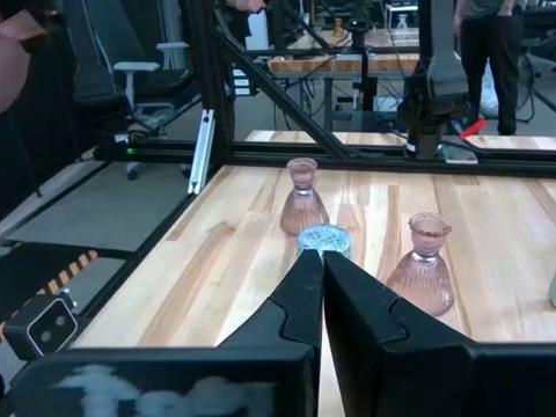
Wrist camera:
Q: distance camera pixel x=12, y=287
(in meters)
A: 1.77
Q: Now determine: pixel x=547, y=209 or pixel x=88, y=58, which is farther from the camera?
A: pixel x=88, y=58
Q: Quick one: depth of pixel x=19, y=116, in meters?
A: 2.53
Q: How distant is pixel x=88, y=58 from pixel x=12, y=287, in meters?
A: 1.55
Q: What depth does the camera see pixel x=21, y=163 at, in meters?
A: 2.54
